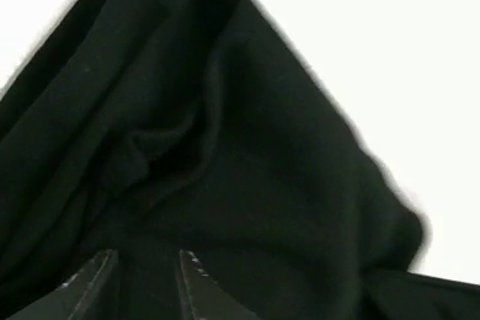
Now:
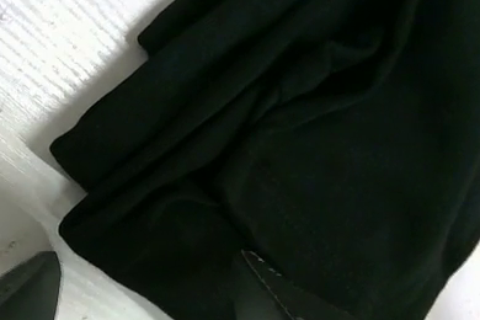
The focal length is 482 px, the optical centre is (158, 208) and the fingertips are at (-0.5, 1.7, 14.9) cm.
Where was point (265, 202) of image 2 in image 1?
[139, 294]
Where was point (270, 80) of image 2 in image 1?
[93, 181]
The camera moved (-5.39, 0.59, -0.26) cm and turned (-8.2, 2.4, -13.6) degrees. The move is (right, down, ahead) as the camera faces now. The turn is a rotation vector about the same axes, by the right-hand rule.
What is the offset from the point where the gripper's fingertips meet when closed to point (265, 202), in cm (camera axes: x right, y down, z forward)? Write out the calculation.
Match in image 1: (139, 294)
Lens distortion: small
With the camera's turn undone = (139, 294) rotated by (8.2, -2.4, 13.6) degrees = (108, 216)
Disparity in x = 108 - 265 = -157 px
Pixels from centre = 108 - 158 = -50 px
Depth = (focal length * move right - pixels from centre * move ahead) / disparity = (482 * (-5.39) - (-50) * (-0.26)) / (-157) = (-2597.98 - 13) / (-157) = -2610.98 / (-157) = 16.6 cm
Right of the camera = (x - centre x) * depth / focal length = (265 - 158) * 16.6 / 482 = 3.7 cm
Down from the camera = (y - centre y) * depth / focal length = (202 - 208) * 16.6 / 482 = -0.2 cm
Offset = (right, down, depth) - fingertips = (3.7, -0.2, 16.6) - (-0.5, 1.7, 14.9) = (4.2, -1.9, 1.7) cm
Is that point where the fingertips would close? no
